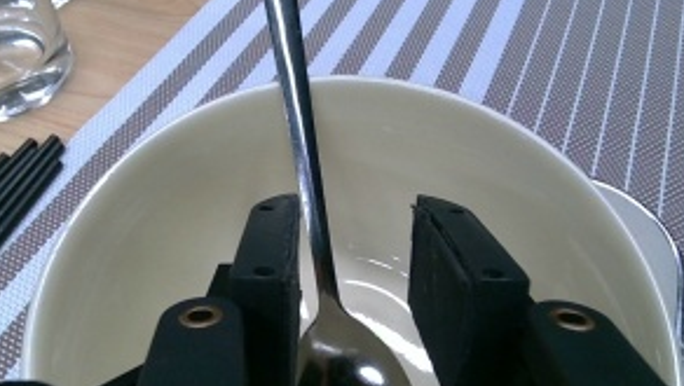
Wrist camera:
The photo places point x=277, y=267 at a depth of 7.5 centimeters.
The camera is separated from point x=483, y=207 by 13.5 centimeters.
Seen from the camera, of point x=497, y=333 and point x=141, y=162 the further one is point x=141, y=162.
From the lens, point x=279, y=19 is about 12.8 centimeters away.
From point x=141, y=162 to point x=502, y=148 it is 8.5 centimeters.
